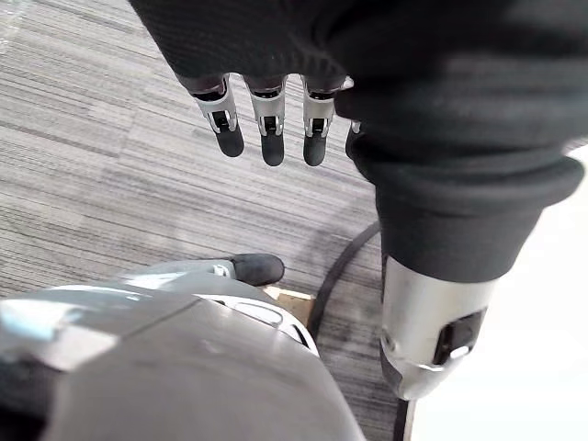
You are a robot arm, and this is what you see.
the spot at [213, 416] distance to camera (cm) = 9.3
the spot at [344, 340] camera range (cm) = 56.8
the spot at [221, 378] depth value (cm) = 10.7
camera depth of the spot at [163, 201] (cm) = 55.2
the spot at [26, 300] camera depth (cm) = 11.9
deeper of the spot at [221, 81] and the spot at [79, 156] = spot at [79, 156]
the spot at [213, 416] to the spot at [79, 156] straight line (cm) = 63.0
